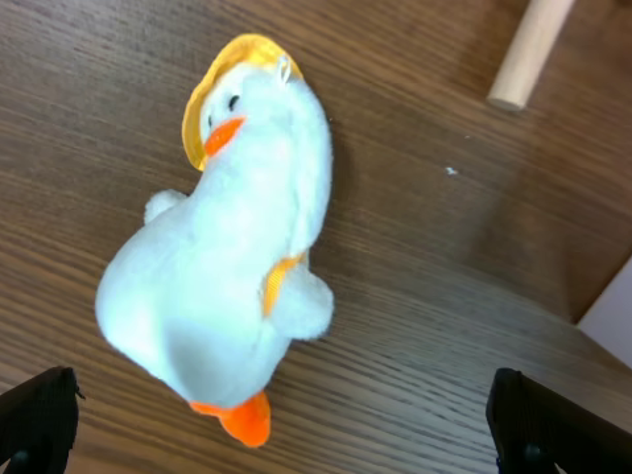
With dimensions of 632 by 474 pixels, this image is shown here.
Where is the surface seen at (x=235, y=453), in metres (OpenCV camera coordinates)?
(-0.047, 0.126, 0.246)

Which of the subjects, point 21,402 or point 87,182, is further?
point 87,182

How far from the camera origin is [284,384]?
23.3 centimetres

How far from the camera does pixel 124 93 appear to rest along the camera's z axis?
175mm

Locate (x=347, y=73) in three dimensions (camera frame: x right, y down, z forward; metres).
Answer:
(0.013, -0.070, 0.183)

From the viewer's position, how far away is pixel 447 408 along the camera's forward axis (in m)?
0.251

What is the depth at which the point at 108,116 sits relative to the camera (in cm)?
17.7

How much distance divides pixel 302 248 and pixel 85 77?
4.71 inches

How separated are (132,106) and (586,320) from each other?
0.250 meters

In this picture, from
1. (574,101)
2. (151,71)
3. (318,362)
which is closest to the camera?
(151,71)

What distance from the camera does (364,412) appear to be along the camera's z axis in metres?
0.245

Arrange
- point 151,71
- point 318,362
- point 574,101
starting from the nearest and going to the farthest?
point 151,71
point 574,101
point 318,362

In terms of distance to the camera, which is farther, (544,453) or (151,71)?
(151,71)

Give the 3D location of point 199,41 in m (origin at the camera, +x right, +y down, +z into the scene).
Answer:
(-0.048, -0.080, 0.172)

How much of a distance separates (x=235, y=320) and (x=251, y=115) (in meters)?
0.066

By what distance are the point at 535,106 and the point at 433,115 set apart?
1.83 inches

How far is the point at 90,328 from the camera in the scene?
20.8 centimetres

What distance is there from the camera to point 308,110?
140 millimetres

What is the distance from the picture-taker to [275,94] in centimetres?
13.9

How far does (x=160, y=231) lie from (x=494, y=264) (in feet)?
0.540

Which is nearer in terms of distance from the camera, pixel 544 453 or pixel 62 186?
pixel 544 453

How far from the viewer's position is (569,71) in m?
0.195

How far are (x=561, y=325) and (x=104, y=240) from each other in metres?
0.241
